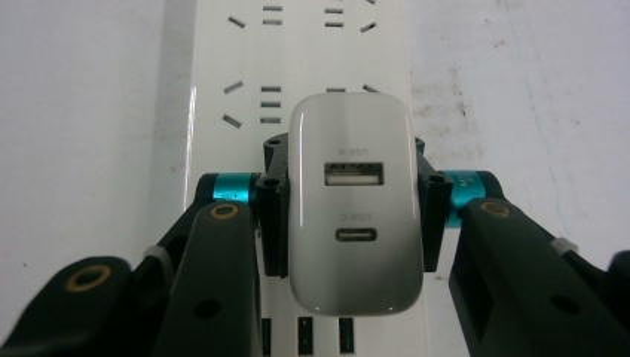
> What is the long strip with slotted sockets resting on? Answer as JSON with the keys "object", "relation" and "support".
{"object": "power strip", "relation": "on", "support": "white surface"}
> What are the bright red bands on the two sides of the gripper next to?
The bands are teal blue, not red; they're next to the black gripper parts.
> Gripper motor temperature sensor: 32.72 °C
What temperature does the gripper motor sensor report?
The gripper motor sensor reports 32.72 °C.
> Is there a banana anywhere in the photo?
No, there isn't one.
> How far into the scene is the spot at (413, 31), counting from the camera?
About 16.8 cm
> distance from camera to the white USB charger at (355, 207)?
About 8.5 cm
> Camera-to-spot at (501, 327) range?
About 5.7 cm
